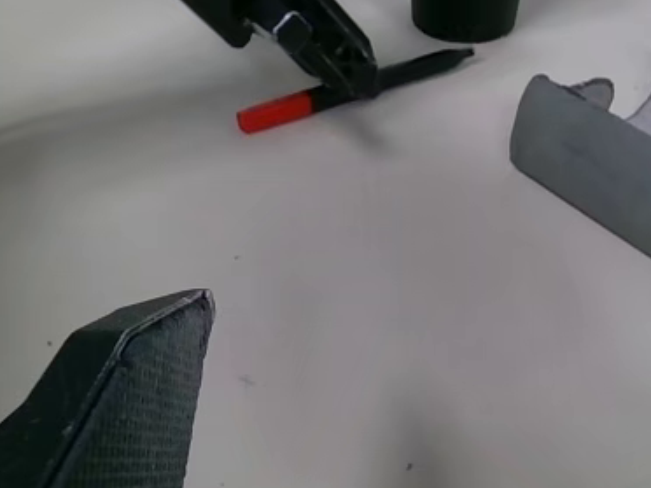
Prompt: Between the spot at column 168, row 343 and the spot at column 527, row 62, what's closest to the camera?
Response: the spot at column 168, row 343

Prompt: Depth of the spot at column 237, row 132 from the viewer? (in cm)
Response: roughly 31.9 centimetres

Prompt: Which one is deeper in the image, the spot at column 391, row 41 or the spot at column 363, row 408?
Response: the spot at column 391, row 41

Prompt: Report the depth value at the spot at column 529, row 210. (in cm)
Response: roughly 26.2 centimetres

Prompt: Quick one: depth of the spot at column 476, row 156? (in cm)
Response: roughly 29.3 centimetres

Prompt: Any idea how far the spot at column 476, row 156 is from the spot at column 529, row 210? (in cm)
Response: roughly 4.1 centimetres

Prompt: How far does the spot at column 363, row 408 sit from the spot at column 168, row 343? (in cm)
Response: roughly 11.9 centimetres

